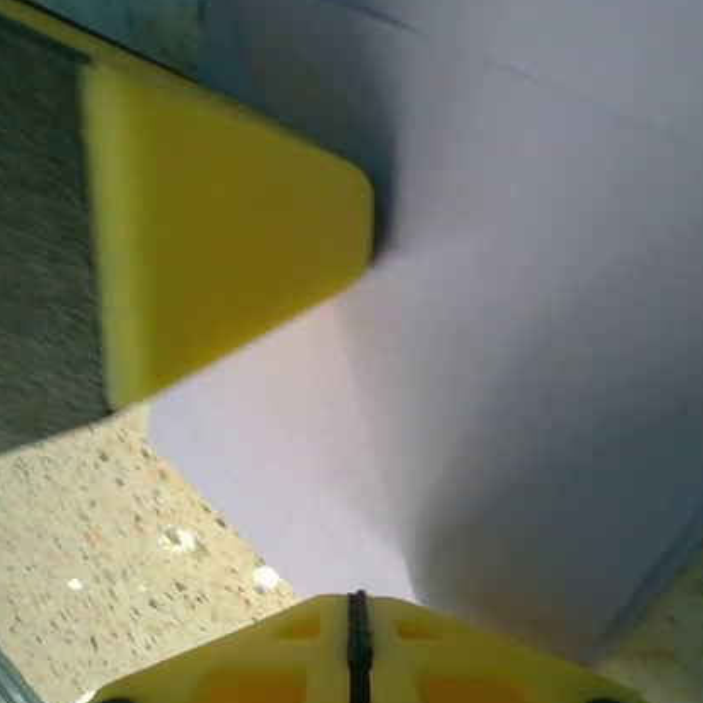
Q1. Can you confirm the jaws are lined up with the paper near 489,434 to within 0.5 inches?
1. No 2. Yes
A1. 1.

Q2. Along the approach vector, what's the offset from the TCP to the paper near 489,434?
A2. 0.010 metres

